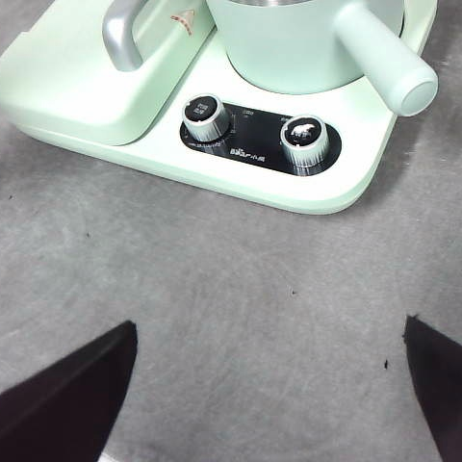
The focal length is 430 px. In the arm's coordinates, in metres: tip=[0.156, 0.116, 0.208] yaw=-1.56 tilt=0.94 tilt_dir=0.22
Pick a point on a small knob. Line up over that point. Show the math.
Small knob: pixel (206, 115)
Where the gripper would land: (350, 424)
Error right in the image: about -0.082 m
Error up in the image: about 0.207 m
Image right, in the arm's axes = (cos(yaw), sin(yaw)) = (cos(-1.56), sin(-1.56)) = (0.011, -1.000)
Image up, in the arm's axes = (-sin(yaw), cos(yaw)) = (1.000, 0.011)
Move = error right * image right + error up * image up = -0.082 * (0.011, -1.000) + 0.207 * (1.000, 0.011) = (0.206, 0.084) m
New position = tip + move = (0.156, 0.116) + (0.206, 0.084) = (0.362, 0.200) m
Distance to move = sqrt(0.206^2 + 0.084^2) = 0.222 m
Lined up before the move (within 0.02 m)? 0.222 >= 0.02, so no
